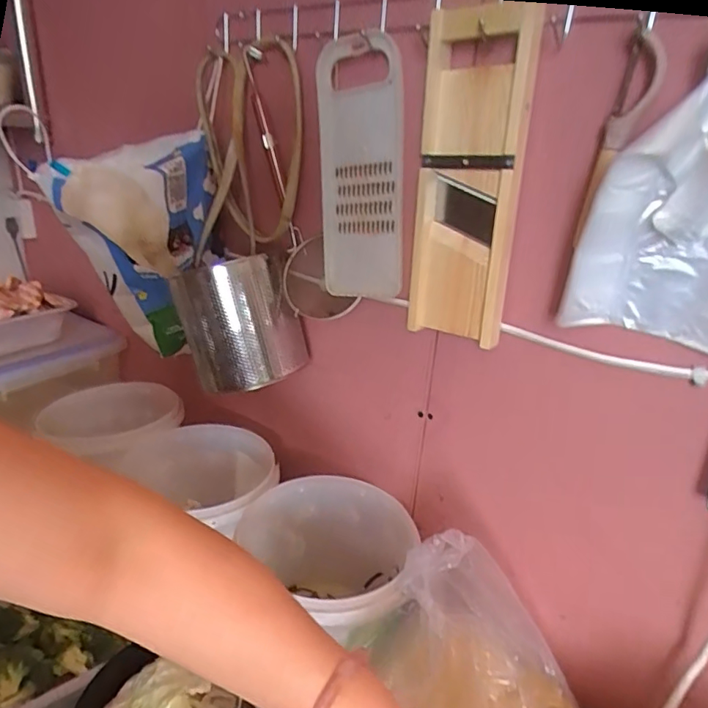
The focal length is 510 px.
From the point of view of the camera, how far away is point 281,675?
1.064ft

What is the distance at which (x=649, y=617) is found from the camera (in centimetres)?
50.3

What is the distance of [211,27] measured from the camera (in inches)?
27.82

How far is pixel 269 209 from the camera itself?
0.688 meters

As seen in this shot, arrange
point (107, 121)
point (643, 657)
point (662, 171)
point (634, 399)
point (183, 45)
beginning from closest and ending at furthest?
1. point (662, 171)
2. point (634, 399)
3. point (643, 657)
4. point (183, 45)
5. point (107, 121)

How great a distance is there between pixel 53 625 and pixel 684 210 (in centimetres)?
79.7

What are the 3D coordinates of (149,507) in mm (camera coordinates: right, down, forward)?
(-136, 102, 342)

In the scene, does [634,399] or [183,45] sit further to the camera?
[183,45]

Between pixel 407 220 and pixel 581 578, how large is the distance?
16.50 inches

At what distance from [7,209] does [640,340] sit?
144.2 cm

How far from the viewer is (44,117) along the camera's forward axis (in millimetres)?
1041

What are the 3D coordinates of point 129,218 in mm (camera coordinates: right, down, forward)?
(-307, -186, 701)

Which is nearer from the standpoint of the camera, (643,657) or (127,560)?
(127,560)

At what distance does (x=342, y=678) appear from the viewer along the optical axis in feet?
1.058

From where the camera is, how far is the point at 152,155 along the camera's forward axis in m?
0.704

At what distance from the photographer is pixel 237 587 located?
33.5 cm

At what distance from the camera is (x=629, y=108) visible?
38.6cm

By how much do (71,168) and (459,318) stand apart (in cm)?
54.3

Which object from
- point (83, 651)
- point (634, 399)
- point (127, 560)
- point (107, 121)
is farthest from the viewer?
point (107, 121)

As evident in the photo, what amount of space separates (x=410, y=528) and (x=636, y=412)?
0.333 metres

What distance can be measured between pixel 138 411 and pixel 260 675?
0.700 m

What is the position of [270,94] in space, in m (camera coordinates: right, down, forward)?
(-0.107, -0.332, 0.658)

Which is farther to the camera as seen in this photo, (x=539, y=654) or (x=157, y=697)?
(x=539, y=654)
